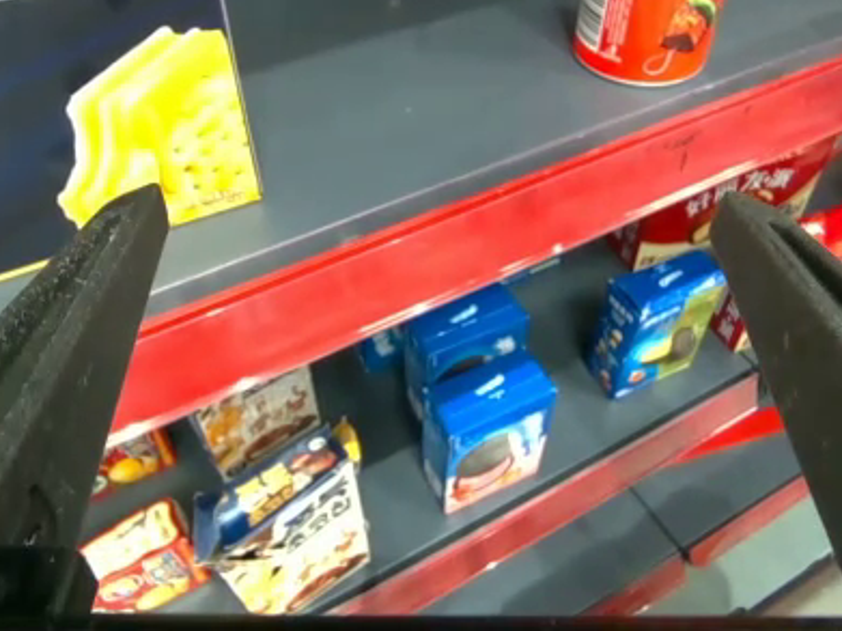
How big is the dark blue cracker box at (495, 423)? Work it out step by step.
Actual size ≈ 11.4 cm
Opposite edges: (425, 457), (553, 396)
Size in pixels = √((553 − 425)² + (457 − 396)²) = 142 px
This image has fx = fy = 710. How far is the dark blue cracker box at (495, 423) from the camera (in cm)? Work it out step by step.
Depth = focal length × actual size ÷ size in pixels = 710 × 11.4 ÷ 142 = 57.0 cm
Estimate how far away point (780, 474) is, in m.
0.92
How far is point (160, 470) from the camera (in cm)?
61.3
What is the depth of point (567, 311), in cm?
73.0
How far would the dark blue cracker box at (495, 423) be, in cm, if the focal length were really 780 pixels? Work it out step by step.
Depth = focal length × actual size ÷ size in pixels = 780 × 11.4 ÷ 142 = 62.6 cm
